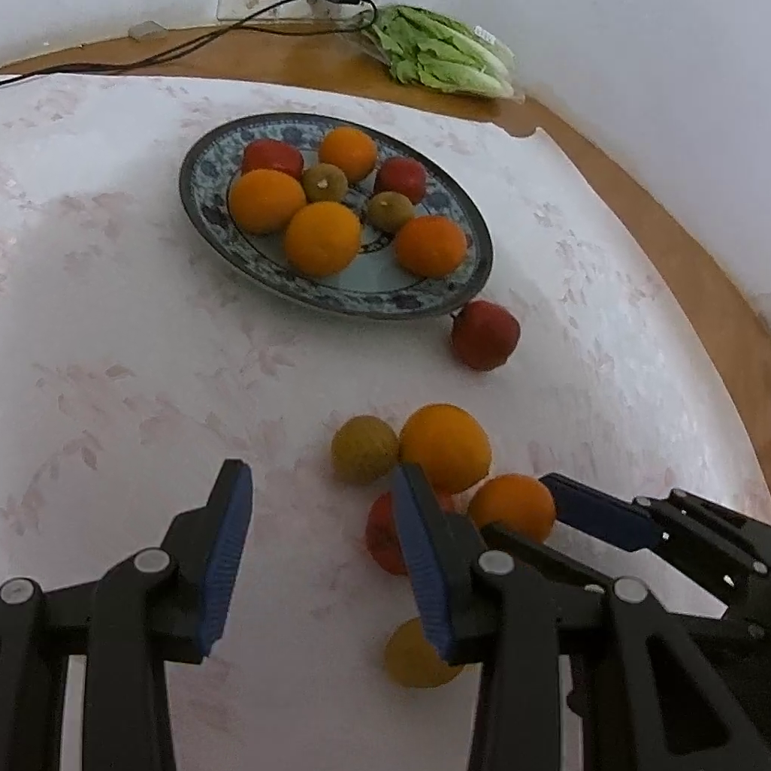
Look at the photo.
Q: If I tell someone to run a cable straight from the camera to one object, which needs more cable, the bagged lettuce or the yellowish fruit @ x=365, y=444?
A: The bagged lettuce.
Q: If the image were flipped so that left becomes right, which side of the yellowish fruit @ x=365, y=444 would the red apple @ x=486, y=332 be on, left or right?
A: Left.
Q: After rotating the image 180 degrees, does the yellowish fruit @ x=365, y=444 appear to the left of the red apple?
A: No.
